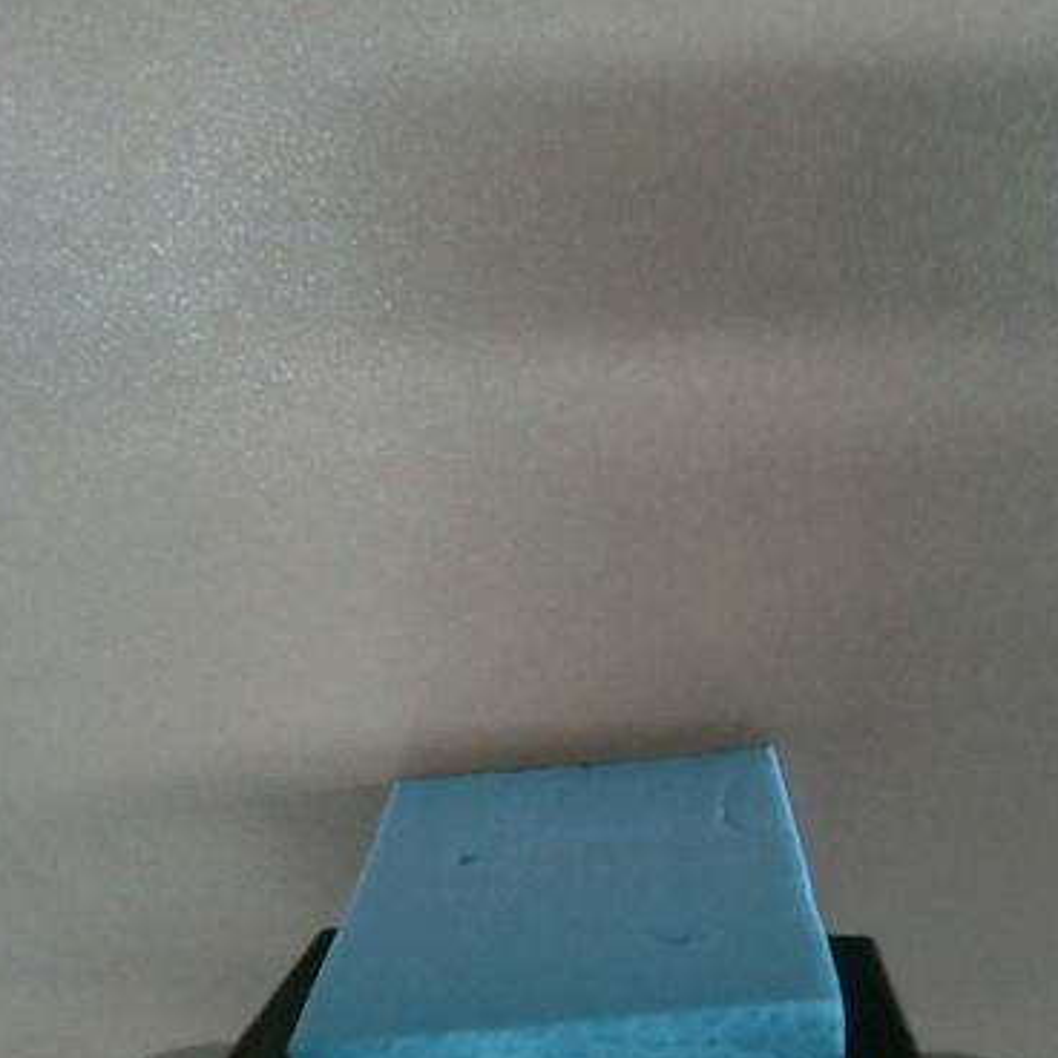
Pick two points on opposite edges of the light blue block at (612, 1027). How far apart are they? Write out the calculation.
Actual size ≈ 5.9 cm
Opposite edges: (291, 1057), (841, 1006)
Size in the image = √((841 - 291)² + (1057 - 1006)²) = 552 px
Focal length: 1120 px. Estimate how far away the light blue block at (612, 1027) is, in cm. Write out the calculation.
Distance from the camera = focal length · actual size / size in the image = 1120 · 5.9 / 552 = 12.0 cm
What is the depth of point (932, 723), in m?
0.174
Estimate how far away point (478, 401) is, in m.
0.156
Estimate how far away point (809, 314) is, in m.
0.154
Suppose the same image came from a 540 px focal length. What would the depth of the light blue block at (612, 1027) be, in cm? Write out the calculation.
Distance from the camera = focal length · actual size / size in the image = 540 · 5.9 / 552 = 5.8 cm
